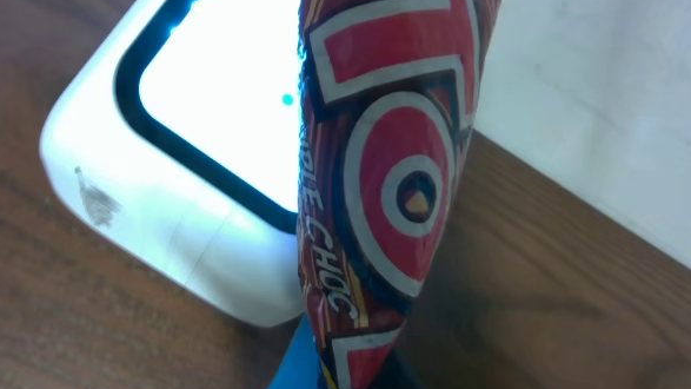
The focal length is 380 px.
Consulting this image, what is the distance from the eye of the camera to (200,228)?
9.9 cm

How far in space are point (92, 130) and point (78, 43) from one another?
0.305 ft

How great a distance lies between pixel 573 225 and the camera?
0.242 metres

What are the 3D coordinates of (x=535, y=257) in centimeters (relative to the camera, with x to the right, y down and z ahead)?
(10.9, 3.6, 22.2)

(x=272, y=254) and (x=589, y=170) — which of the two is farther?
(x=589, y=170)

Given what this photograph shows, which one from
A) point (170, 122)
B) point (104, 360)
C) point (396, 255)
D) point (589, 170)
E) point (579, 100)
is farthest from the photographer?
point (589, 170)

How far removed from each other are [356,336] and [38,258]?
12.9 centimetres

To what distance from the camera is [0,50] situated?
0.471 feet

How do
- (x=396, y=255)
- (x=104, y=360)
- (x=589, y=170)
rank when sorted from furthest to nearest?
(x=589, y=170) → (x=104, y=360) → (x=396, y=255)

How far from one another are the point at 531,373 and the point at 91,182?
0.214 m

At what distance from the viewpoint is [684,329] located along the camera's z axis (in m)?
0.256

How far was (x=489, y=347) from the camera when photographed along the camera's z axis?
19.2 centimetres

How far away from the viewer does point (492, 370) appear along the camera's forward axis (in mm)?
190

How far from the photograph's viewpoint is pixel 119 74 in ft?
0.304

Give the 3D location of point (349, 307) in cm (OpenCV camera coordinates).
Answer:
(0.1, 1.9, 6.3)

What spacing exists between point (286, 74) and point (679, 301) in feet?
1.003

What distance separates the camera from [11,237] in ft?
0.423

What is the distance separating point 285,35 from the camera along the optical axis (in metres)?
0.104

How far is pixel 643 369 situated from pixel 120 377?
27.9 cm

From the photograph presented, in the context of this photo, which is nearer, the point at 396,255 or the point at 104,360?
the point at 396,255

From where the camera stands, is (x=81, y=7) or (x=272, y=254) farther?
(x=81, y=7)

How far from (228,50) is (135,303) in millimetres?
99

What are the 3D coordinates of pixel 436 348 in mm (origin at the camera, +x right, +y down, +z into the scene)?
(43, 73, 182)
